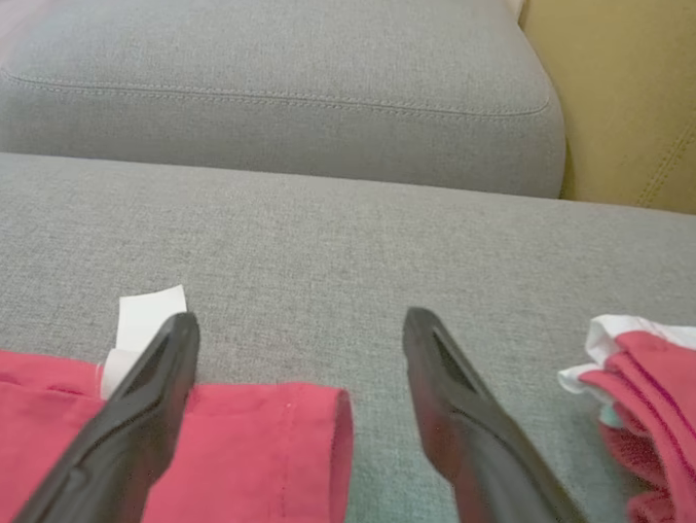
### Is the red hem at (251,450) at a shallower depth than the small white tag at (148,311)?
yes

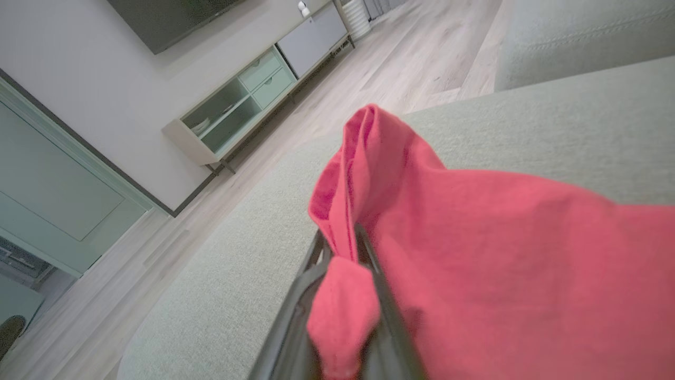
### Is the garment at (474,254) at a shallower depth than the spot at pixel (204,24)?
yes

